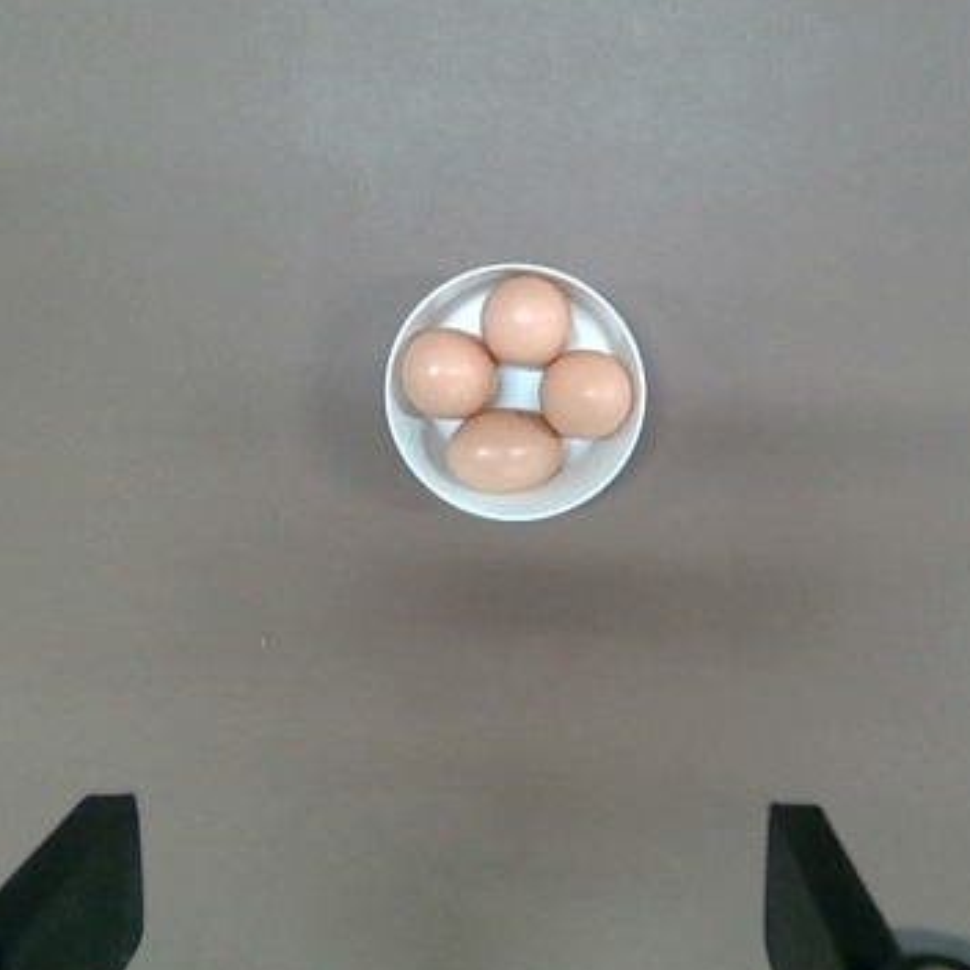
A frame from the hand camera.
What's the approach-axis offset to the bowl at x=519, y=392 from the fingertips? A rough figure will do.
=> 37 centimetres
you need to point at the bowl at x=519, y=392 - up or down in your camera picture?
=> up
